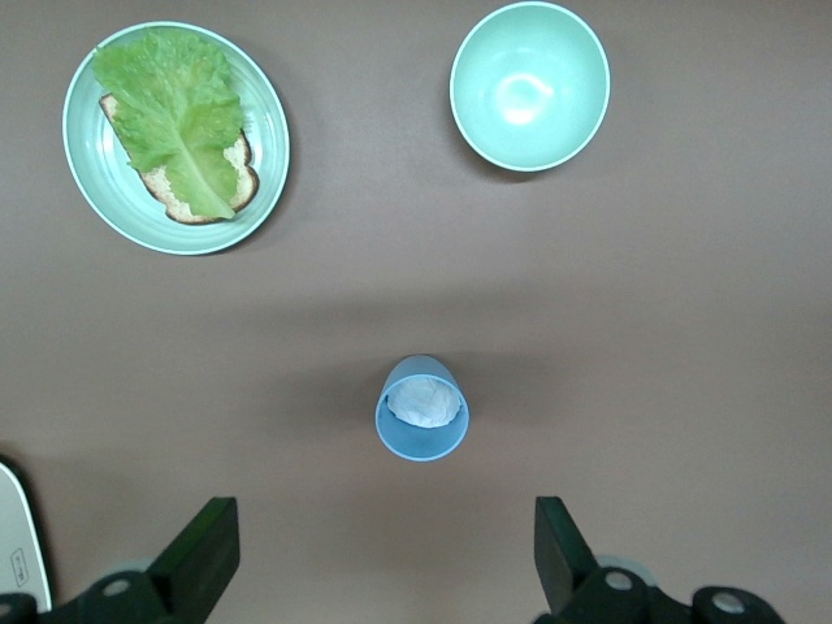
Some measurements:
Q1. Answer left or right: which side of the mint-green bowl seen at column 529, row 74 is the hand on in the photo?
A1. left

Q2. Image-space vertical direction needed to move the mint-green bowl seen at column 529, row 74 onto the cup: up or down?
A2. down

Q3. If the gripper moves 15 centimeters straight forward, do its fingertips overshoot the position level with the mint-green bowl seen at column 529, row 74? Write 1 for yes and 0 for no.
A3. 0

